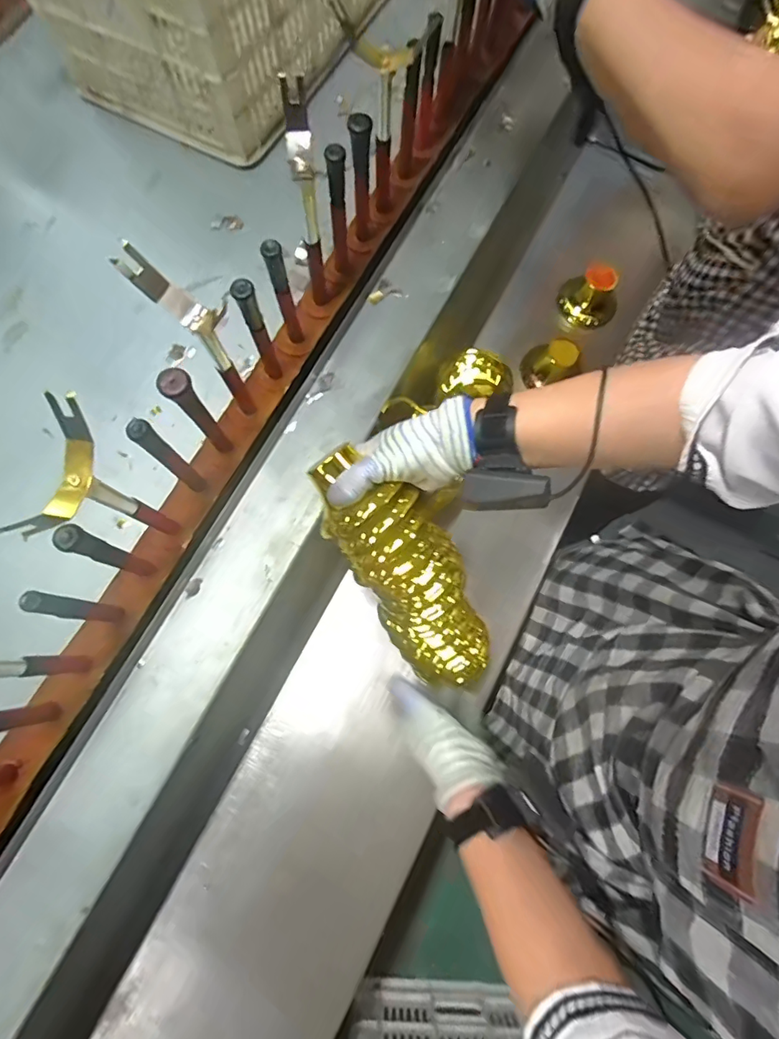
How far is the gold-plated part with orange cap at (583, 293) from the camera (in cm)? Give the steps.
Edge pixels: (591, 265), (590, 331)
Real size ~ 10.5 cm
Size in pixels = sqrt((591 - 590)**2 + (331 - 265)**2) = 66 px
Focal length ~ 500 px
Distance = focal length * real size / size in pixels = 500 * 10.5 / 66 = 79.5 cm
